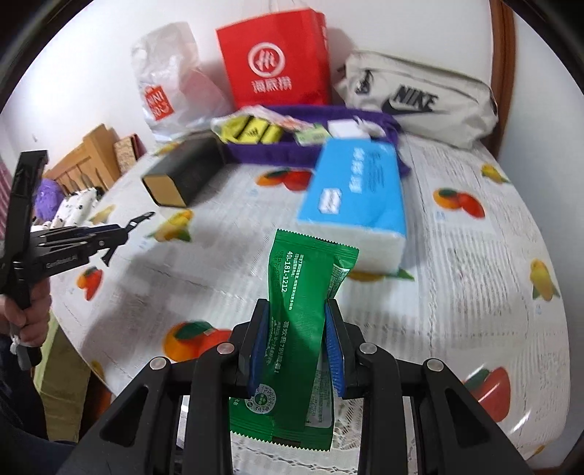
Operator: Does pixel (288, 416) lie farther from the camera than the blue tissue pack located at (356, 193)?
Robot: No.
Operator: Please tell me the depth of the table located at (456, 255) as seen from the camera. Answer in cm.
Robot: 19.4 centimetres.
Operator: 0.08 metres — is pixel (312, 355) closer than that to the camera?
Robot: No.
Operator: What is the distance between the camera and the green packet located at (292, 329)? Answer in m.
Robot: 0.109 metres.
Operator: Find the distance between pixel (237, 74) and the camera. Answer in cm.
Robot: 40.5 centimetres.
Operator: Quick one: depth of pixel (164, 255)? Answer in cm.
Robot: 24.0 centimetres.
